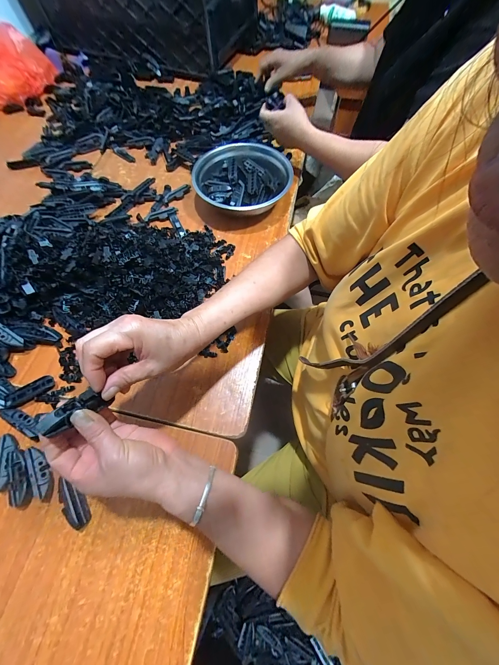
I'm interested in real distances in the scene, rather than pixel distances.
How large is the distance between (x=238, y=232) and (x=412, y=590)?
1.778ft

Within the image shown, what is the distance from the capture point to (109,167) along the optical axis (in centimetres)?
62.5

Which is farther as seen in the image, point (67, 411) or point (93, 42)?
point (93, 42)

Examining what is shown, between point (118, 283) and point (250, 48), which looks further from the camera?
point (250, 48)

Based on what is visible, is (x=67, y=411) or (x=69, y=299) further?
(x=69, y=299)

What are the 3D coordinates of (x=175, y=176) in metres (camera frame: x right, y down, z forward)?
(-0.179, -0.379, 0.615)

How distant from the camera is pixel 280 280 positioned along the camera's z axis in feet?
1.131

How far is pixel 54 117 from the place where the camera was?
0.715 m

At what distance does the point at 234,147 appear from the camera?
56.8 cm

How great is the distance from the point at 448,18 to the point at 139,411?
30.52 inches

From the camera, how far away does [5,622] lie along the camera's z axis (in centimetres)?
29.7

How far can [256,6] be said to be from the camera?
35.62 inches

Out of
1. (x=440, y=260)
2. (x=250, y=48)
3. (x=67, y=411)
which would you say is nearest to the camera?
(x=440, y=260)

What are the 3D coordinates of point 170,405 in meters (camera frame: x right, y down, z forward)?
(-0.120, 0.111, 0.387)

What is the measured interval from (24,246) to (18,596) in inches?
18.86

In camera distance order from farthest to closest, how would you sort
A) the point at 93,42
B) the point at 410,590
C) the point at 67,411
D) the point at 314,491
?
the point at 93,42, the point at 314,491, the point at 67,411, the point at 410,590

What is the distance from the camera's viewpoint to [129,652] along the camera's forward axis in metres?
0.283

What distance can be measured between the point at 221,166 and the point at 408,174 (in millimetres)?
460

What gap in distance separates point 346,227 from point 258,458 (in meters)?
0.802

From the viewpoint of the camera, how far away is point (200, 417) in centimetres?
37.9

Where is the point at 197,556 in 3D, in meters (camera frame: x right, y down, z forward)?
(-0.065, 0.280, 0.315)

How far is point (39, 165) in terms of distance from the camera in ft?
2.043

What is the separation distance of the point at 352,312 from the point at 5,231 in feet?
1.971
